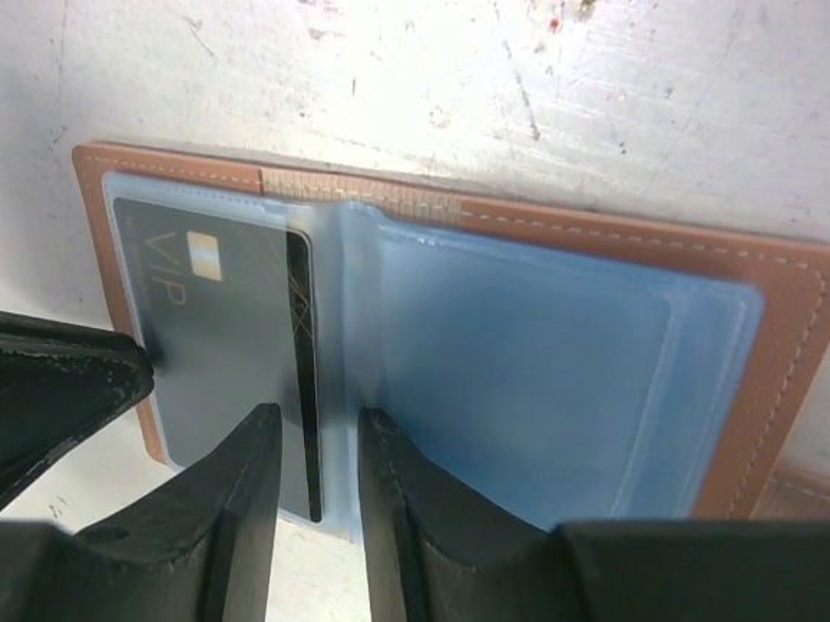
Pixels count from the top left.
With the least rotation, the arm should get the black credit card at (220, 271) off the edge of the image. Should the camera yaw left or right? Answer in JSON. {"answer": "right"}
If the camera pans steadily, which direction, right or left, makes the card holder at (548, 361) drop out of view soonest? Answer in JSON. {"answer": "left"}
